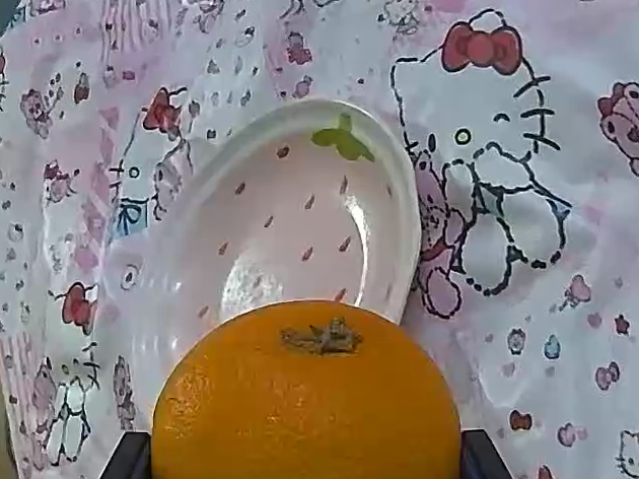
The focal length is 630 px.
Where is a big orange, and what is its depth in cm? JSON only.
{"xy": [304, 446], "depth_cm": 9.7}
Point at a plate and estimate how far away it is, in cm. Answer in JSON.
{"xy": [304, 203], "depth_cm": 34.3}
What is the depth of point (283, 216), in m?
0.352
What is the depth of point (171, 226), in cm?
38.3
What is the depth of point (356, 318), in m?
0.115
